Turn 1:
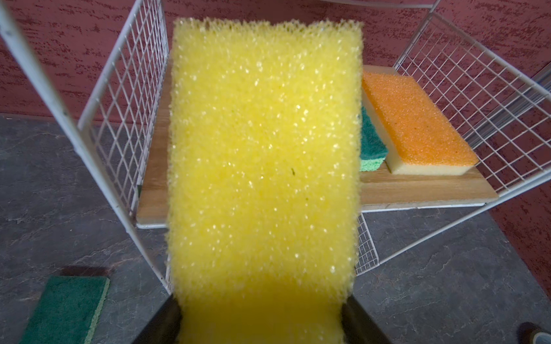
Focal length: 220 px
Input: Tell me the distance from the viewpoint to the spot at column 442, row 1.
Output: 36.7 centimeters
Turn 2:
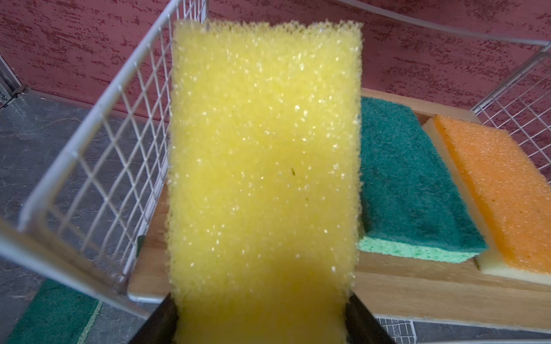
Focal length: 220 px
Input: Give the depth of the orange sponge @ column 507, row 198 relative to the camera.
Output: 15.6 centimeters
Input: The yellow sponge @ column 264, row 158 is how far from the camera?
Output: 7.5 centimeters
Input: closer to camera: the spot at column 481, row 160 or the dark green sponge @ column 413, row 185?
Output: the dark green sponge @ column 413, row 185
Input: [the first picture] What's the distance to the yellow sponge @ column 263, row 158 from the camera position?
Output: 7.5 centimeters
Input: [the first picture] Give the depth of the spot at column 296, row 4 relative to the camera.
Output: 34.0 centimeters
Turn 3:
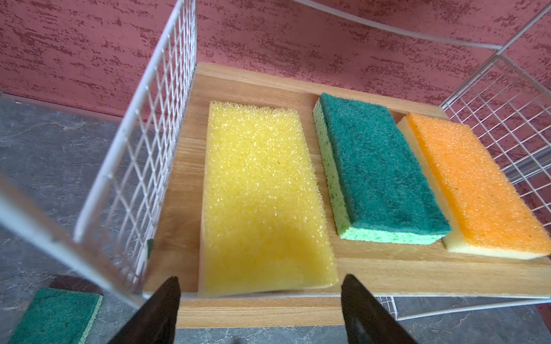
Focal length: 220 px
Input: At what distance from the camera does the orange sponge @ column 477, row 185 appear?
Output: 18.3 centimeters
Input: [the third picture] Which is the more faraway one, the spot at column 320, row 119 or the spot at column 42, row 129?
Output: the spot at column 42, row 129
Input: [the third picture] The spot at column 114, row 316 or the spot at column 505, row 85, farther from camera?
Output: the spot at column 505, row 85
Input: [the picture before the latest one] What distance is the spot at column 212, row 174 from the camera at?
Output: 7.3 centimeters
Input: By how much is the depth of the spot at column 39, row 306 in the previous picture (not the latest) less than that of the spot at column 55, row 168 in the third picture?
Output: 10.3 centimeters
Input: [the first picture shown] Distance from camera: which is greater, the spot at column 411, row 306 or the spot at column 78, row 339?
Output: the spot at column 411, row 306
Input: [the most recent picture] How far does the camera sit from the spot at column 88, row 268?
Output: 5.5 centimeters
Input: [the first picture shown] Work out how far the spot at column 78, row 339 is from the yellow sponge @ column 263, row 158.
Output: 35.1 centimeters
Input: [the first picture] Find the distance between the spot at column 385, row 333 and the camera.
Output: 36.7 centimeters
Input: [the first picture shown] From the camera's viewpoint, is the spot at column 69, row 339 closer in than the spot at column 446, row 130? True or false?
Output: false
